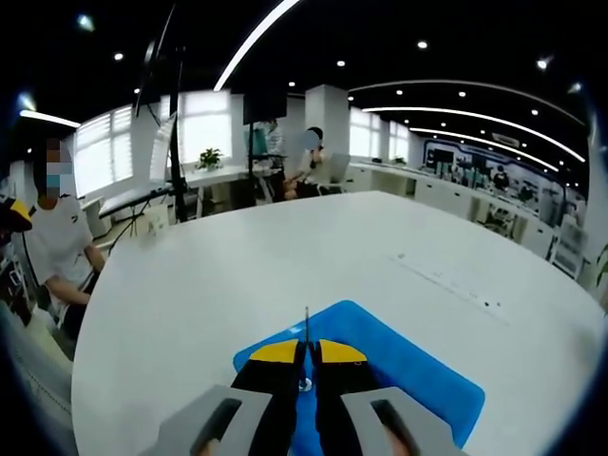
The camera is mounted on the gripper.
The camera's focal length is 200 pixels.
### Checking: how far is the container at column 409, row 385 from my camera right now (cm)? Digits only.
12.6

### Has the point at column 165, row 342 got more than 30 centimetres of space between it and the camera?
no

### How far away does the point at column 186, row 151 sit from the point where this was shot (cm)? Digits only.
324.2

